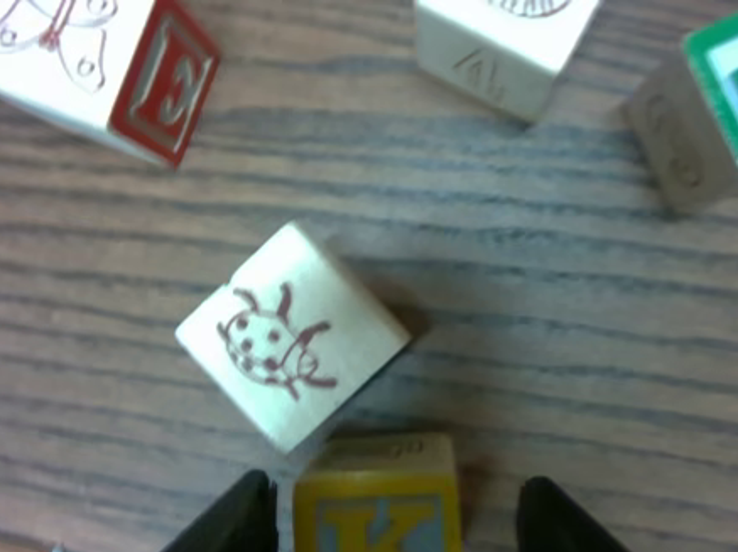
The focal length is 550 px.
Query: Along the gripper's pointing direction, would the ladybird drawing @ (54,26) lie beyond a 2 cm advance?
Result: yes
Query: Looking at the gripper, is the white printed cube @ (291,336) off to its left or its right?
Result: left
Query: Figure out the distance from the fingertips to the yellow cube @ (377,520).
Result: 0.7 cm
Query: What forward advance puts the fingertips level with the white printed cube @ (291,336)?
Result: 1.4 cm
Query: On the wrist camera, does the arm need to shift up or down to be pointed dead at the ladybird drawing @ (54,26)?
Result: up
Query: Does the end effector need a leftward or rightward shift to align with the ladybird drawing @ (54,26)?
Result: left
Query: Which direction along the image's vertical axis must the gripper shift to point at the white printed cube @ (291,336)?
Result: up
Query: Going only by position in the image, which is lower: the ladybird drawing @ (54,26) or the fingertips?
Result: the fingertips
